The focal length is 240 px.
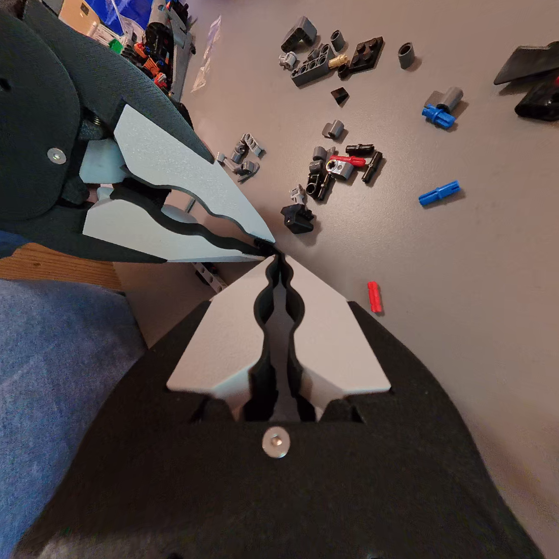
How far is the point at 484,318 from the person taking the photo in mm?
94

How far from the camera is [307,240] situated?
0.503 ft

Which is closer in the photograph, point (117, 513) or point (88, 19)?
point (117, 513)

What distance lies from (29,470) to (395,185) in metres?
0.268

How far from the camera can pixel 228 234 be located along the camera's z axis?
8.14 inches

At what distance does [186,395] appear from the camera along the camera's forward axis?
0.062m

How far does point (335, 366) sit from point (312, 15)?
0.262 m

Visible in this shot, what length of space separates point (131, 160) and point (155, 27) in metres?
0.348

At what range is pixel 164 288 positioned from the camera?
0.260 metres

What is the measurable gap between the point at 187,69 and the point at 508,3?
0.356m

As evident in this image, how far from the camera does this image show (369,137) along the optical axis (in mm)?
138

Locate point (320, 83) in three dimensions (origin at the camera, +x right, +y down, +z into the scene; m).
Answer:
(0.030, -0.141, 0.169)

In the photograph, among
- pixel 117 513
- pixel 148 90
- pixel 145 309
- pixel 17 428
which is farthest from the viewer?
pixel 145 309

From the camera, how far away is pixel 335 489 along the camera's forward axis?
0.043 m

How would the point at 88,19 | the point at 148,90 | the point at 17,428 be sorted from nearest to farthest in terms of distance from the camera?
the point at 148,90 → the point at 17,428 → the point at 88,19

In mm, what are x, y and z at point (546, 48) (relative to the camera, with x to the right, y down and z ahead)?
(102, -88, 90)

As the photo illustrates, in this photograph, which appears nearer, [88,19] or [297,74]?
[297,74]

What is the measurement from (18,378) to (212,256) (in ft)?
0.512

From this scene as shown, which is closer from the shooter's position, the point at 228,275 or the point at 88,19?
the point at 228,275

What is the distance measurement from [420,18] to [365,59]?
3.1 centimetres

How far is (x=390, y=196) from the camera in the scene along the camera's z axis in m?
0.125

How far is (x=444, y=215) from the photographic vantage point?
0.355 ft

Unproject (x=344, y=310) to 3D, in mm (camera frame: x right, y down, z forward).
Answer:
(25, 12, 91)
